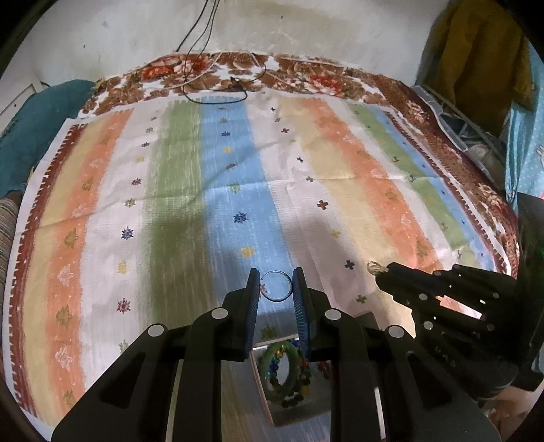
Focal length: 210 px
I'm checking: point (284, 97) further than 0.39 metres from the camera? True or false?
true

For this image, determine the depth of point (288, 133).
46.9 centimetres

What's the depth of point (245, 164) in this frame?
38.5 centimetres

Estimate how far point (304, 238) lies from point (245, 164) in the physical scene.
18.2 centimetres

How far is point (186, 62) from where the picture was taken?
60.1 centimetres

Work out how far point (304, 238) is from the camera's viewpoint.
31.9 centimetres

